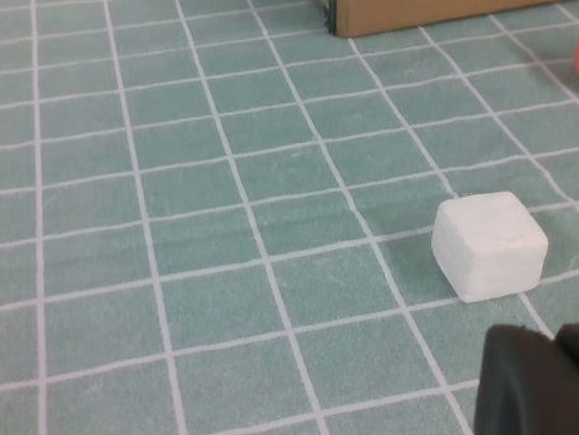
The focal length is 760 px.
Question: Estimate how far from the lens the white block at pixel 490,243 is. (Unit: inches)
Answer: Roughly 12.2 in from the viewpoint.

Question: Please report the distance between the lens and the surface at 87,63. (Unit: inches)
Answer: About 19.1 in from the camera.

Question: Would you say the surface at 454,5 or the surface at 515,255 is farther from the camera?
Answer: The surface at 454,5.

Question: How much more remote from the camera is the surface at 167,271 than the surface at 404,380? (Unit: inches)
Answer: 1.8 in farther.

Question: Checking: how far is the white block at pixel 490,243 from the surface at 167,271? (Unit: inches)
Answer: Estimated: 5.5 in.

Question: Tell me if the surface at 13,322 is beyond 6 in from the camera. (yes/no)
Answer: yes

